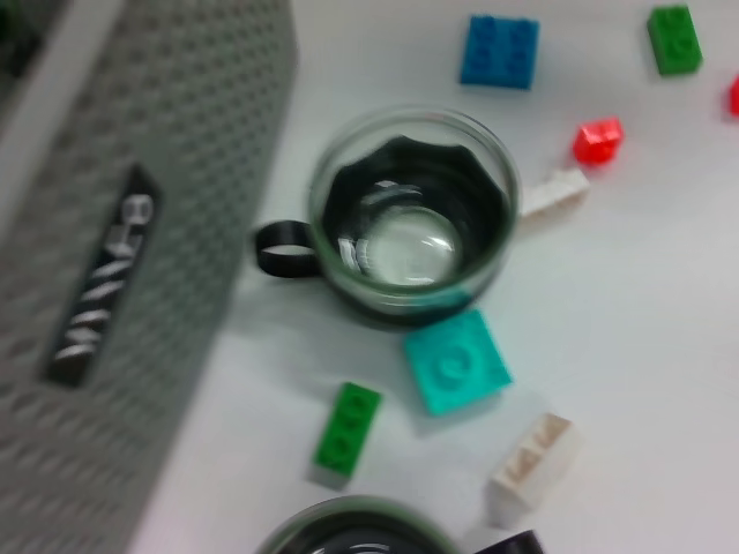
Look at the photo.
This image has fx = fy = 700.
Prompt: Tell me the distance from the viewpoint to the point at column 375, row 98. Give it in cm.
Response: about 32.3 cm

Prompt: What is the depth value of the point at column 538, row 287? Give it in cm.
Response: about 28.3 cm

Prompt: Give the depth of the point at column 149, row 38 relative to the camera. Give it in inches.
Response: about 7.0 in

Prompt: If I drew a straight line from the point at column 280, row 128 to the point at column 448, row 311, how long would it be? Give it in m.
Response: about 0.111 m

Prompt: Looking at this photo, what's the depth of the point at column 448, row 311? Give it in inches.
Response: about 10.4 in

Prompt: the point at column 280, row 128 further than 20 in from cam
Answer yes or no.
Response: no

